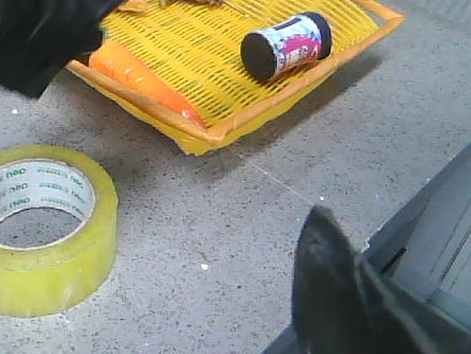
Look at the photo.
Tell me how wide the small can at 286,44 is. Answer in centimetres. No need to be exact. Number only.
4

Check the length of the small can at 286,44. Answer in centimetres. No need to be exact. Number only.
9

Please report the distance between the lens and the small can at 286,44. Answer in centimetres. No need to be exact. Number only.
55

